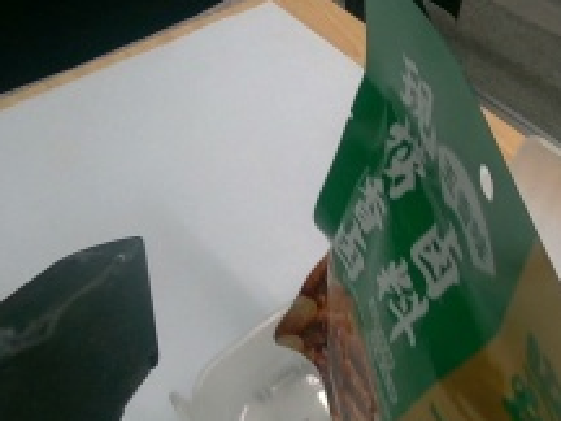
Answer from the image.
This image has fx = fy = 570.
Prompt: What distance separates the pouch near (442, 302) from pixel (435, 276), in millimetres? Number only.
Response: 8

Prompt: What distance separates pixel (331, 398) from pixel (128, 198), in millimetres? Number only.
Response: 214

Prompt: What distance separates pixel (196, 183) from pixel (224, 331), in millimetres? Number only.
Response: 124

